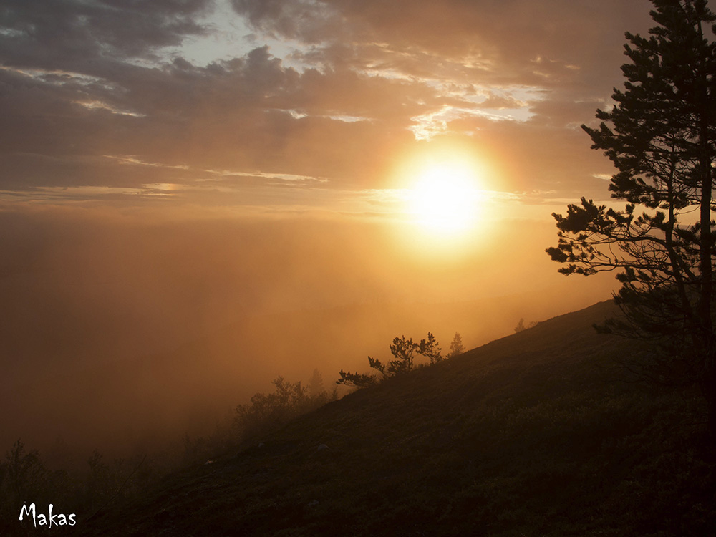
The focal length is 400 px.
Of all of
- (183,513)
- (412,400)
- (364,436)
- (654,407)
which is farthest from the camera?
(412,400)

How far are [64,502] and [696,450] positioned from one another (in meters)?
60.8

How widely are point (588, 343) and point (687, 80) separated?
824 inches

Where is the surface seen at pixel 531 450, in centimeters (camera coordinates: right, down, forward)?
(780, 815, 1777)

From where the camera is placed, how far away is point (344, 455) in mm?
24000

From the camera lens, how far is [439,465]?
19203 millimetres

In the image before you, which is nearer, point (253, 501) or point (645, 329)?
point (645, 329)

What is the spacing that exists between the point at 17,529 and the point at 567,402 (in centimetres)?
3013

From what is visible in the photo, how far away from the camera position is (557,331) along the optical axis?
1478 inches

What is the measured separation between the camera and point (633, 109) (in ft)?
48.3

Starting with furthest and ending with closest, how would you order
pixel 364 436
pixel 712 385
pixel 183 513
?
pixel 364 436
pixel 183 513
pixel 712 385

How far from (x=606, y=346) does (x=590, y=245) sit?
49.0ft

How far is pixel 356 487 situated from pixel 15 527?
19034 millimetres

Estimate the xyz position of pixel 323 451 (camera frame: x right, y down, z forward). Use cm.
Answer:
(-217, 1165, 2519)

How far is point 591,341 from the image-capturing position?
30.2 meters

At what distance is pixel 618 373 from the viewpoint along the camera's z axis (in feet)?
72.9

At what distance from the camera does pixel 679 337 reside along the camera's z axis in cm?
1625

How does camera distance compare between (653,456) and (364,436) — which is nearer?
(653,456)

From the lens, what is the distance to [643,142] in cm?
1502

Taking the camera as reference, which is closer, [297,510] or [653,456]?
[653,456]

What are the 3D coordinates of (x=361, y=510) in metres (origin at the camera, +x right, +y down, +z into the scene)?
(0.17, 10.39, 17.02)

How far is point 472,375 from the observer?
105 ft

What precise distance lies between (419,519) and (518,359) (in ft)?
67.0
